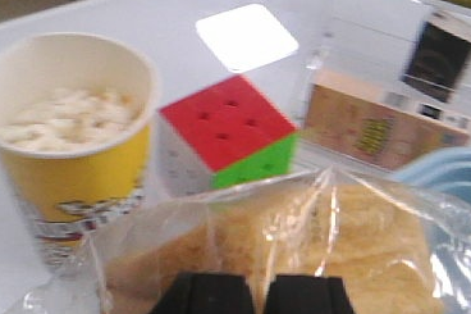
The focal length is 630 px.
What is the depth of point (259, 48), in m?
0.749
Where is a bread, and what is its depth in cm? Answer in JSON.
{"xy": [357, 233], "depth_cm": 14.9}
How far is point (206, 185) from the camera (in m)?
0.513
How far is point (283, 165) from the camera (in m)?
0.565
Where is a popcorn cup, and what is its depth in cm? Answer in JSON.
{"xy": [71, 192], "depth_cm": 42.2}
